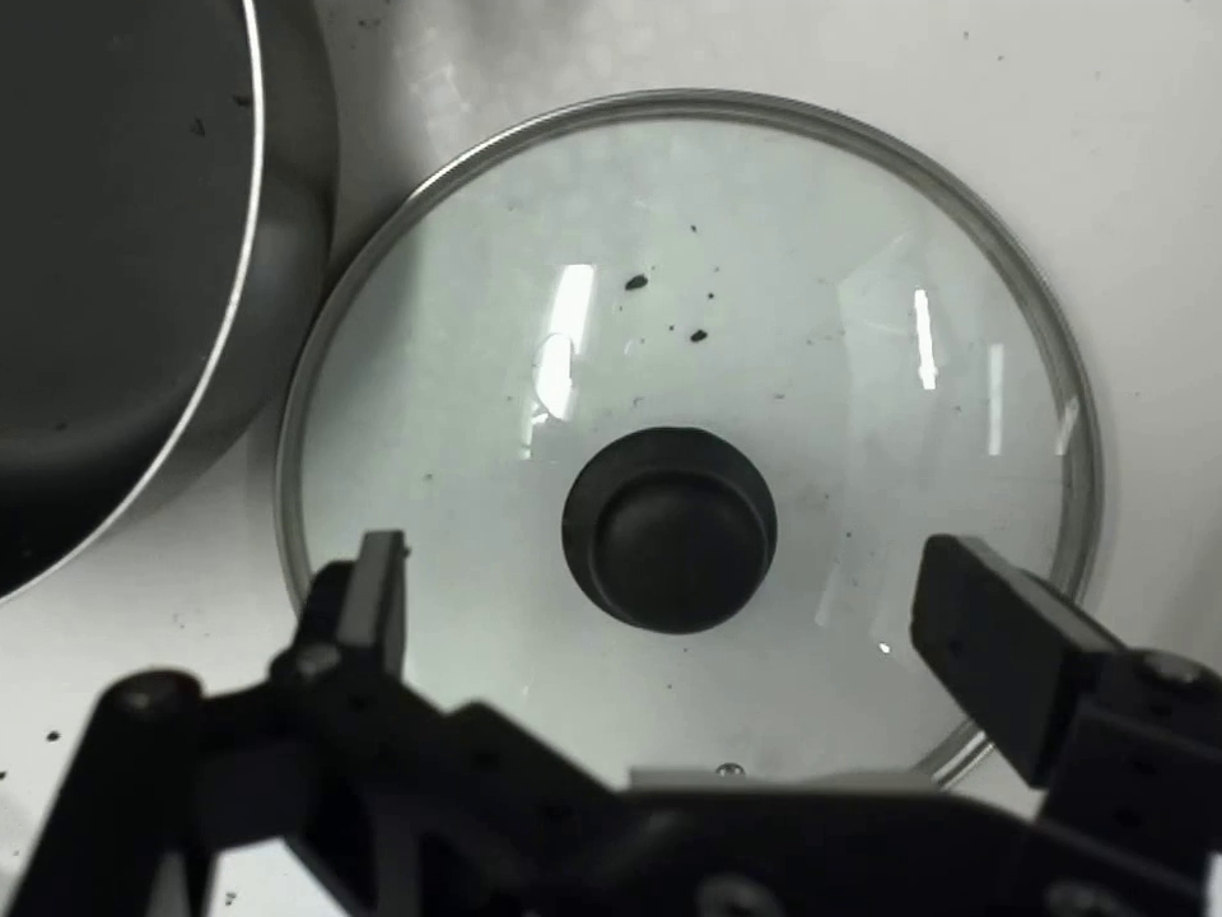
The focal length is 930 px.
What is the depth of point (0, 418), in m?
0.327
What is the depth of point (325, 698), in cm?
10.8
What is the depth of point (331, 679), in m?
0.111
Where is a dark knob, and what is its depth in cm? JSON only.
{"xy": [668, 501], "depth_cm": 26.1}
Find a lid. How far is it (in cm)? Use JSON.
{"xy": [691, 371], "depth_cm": 29.2}
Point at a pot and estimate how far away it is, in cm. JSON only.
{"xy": [1, 186], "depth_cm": 31.4}
